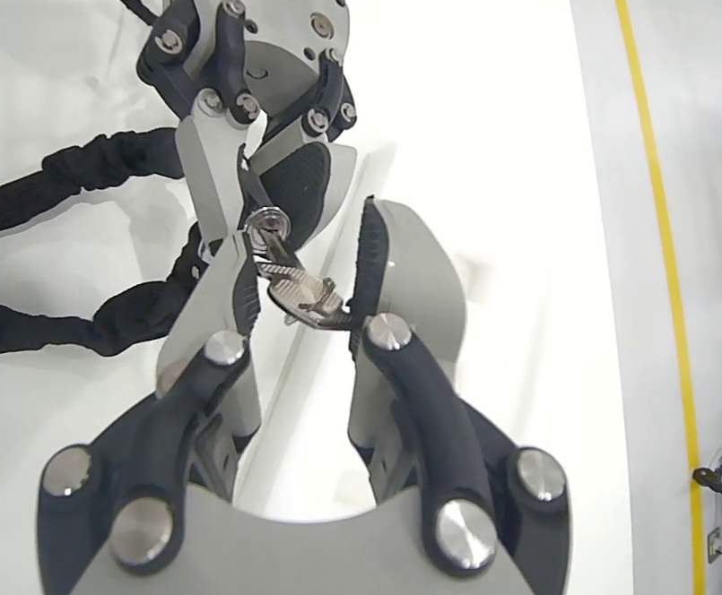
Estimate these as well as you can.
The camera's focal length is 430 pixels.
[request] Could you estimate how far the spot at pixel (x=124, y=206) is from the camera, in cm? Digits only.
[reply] 26
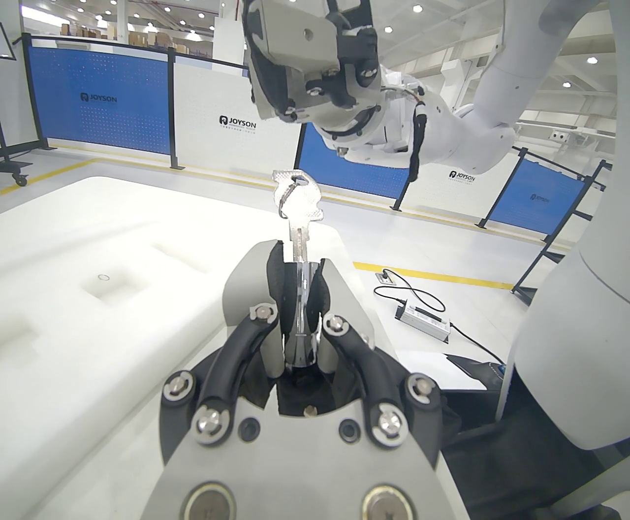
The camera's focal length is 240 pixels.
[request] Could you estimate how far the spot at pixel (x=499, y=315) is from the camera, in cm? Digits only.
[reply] 157
